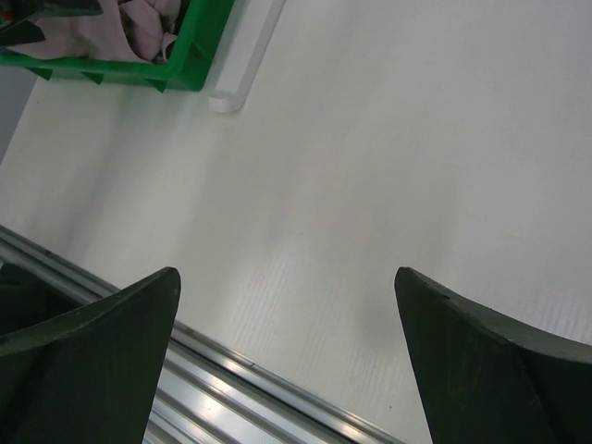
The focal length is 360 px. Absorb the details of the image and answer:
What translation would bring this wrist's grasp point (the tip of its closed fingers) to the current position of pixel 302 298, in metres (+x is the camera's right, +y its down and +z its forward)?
(0.010, 0.045, 0.176)

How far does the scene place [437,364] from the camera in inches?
4.25

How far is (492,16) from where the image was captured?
12.25 inches

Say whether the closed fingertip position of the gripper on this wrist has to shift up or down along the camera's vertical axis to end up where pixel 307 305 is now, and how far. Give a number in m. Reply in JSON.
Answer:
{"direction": "down", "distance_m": 0.051}

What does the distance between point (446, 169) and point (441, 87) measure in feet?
0.252

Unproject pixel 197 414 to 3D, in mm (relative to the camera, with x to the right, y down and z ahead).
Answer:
(-93, 180, 340)

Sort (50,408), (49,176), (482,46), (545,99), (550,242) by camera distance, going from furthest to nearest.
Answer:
(49,176), (482,46), (545,99), (550,242), (50,408)

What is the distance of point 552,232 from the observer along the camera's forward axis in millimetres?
261

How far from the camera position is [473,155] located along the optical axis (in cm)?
29.4

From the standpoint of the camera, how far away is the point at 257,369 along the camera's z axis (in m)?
0.329

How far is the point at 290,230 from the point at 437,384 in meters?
0.246

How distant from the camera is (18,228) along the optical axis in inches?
20.48

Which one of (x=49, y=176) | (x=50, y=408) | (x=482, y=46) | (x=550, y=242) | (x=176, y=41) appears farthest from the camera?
(x=49, y=176)

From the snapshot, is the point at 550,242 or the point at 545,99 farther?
the point at 545,99

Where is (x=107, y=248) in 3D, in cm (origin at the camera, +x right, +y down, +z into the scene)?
(-22.8, 2.8, 43.7)

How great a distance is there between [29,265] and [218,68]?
365 millimetres

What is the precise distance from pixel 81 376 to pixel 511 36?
1.222 feet

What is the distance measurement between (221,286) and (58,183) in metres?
0.318

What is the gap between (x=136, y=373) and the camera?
4.20 inches

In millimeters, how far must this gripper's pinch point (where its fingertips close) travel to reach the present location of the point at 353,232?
180

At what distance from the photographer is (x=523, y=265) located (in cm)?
26.4

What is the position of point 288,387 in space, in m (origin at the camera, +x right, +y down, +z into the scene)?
(-0.007, 0.141, 0.314)

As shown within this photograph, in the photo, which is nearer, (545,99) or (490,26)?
(545,99)

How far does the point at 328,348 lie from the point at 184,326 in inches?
6.13

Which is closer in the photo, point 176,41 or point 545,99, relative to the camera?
point 545,99

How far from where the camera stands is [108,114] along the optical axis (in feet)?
1.607

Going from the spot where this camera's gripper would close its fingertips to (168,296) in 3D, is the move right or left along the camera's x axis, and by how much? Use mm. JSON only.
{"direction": "left", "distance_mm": 43}
